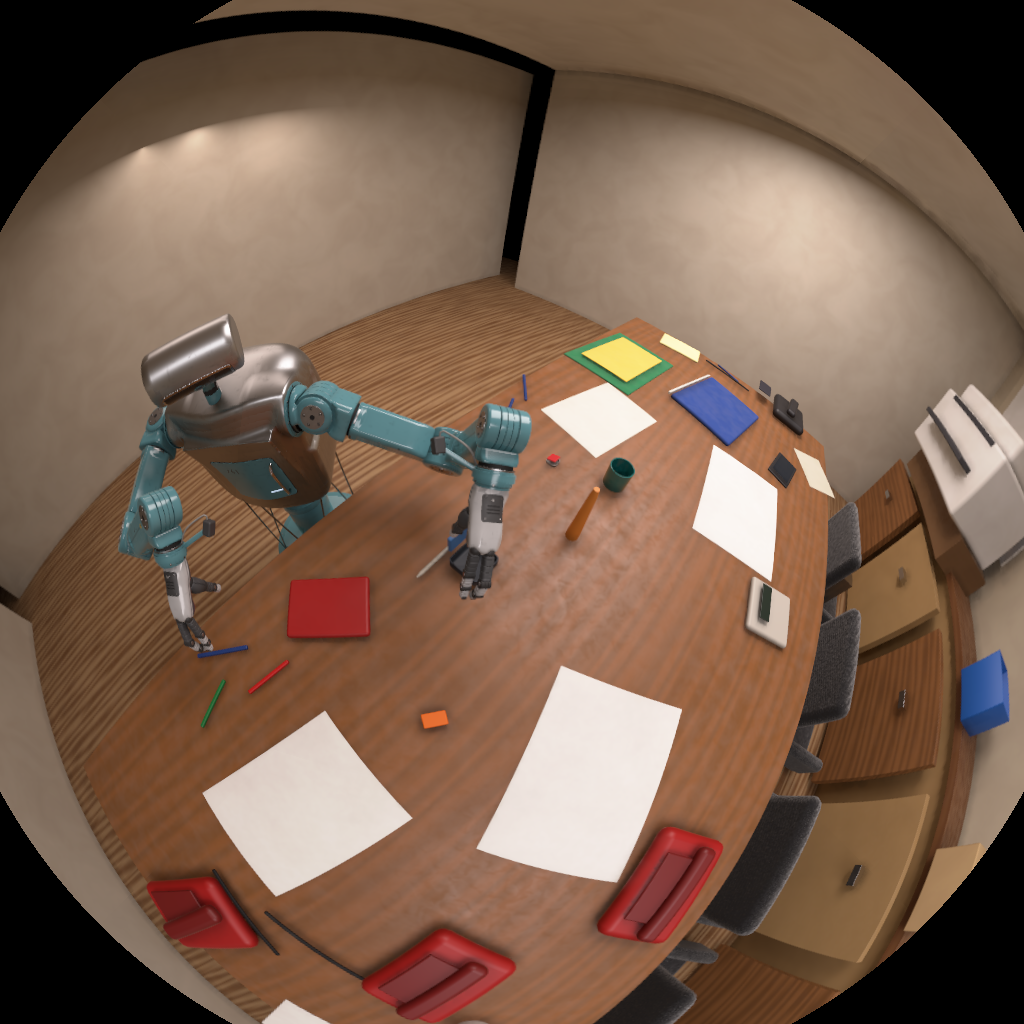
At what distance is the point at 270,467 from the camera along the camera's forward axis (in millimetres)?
691

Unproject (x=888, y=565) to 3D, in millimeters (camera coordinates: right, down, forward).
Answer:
(2655, 377, 1430)

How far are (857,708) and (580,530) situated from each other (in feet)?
6.954

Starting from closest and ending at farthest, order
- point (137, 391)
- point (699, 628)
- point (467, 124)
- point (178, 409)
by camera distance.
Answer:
point (178, 409) < point (699, 628) < point (137, 391) < point (467, 124)

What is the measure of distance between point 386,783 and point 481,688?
0.286 m

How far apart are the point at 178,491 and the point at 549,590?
2.379 m

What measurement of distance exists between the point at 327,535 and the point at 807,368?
3625 mm

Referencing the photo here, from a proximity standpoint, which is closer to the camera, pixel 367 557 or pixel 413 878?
pixel 413 878

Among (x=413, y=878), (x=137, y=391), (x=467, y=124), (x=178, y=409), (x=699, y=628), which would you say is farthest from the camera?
(x=467, y=124)

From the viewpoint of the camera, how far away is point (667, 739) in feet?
2.033

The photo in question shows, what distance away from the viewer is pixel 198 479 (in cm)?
161.7

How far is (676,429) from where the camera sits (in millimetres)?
1228

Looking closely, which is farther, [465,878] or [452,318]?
[452,318]

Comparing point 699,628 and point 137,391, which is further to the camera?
point 137,391

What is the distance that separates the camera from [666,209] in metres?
2.065

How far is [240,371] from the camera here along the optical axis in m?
0.558

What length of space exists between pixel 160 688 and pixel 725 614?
1498 millimetres

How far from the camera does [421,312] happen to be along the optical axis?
2979 mm

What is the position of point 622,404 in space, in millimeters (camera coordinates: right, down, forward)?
(419, -408, 1249)

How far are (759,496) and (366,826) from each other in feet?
5.038

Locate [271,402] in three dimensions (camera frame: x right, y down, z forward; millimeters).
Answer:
(-484, -220, 569)

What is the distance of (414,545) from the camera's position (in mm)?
813

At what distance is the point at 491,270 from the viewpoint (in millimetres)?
3718
